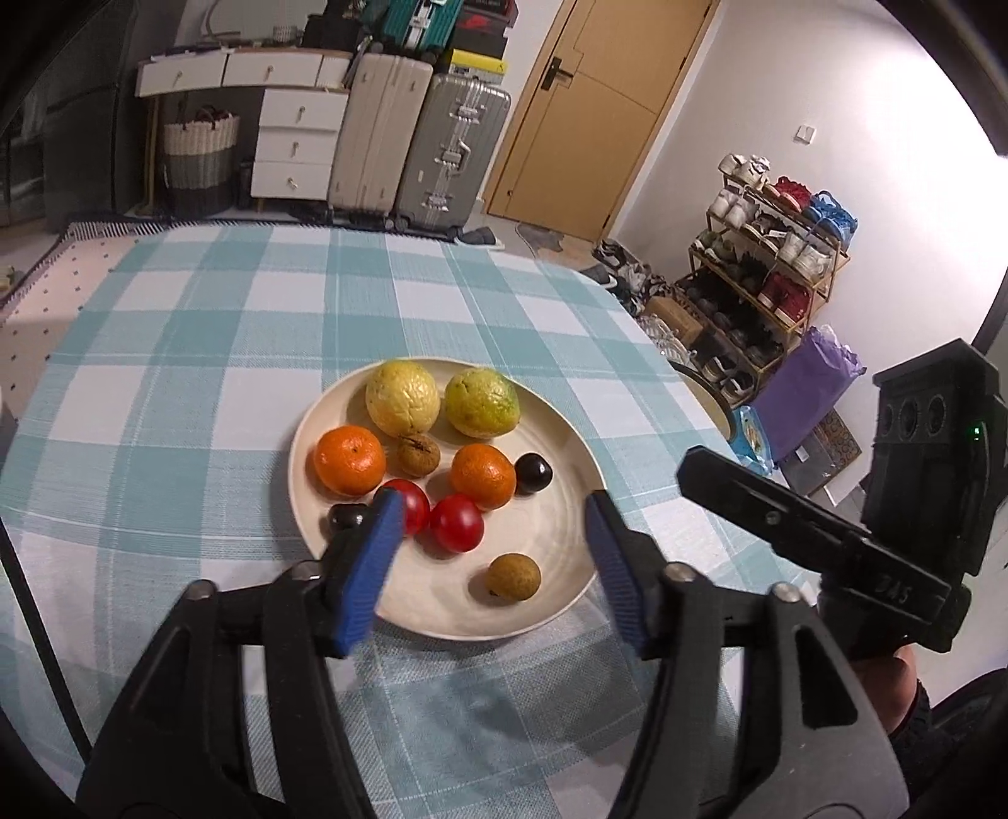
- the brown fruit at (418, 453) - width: 2.9 cm
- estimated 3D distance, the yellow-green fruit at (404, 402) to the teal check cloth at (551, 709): 22.5 cm
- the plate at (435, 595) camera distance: 21.2 cm
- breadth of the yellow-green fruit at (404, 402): 5.2 cm
